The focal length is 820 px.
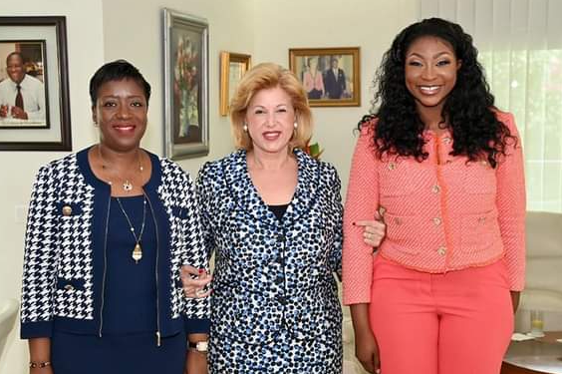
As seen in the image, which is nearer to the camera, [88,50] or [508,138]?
[508,138]

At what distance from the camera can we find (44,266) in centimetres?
217

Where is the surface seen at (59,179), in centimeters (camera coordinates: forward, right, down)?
(220, -59, -2)

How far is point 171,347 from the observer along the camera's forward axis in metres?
2.25

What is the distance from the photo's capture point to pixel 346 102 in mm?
6142

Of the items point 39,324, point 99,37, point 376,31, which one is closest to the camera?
point 39,324

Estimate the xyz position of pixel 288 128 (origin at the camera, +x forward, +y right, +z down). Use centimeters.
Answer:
(244, 2, -17)

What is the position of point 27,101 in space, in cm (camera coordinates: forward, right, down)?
(394, -121, -41)

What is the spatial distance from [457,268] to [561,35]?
4044 millimetres

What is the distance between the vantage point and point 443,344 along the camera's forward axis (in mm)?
2217

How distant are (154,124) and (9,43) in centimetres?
86

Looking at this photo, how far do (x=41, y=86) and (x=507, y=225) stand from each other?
96.9 inches

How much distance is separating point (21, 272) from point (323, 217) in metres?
2.16

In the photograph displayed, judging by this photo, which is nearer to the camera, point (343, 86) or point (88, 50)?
point (88, 50)

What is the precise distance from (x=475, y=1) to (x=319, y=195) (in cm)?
393

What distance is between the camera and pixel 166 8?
177 inches

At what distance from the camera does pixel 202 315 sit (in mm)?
2331

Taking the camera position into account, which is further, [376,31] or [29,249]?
[376,31]

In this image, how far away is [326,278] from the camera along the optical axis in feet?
8.06

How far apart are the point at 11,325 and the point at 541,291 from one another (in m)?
3.62

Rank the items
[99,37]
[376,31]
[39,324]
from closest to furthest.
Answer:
[39,324], [99,37], [376,31]

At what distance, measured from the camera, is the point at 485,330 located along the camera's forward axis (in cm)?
220

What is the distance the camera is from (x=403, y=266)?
89.3 inches
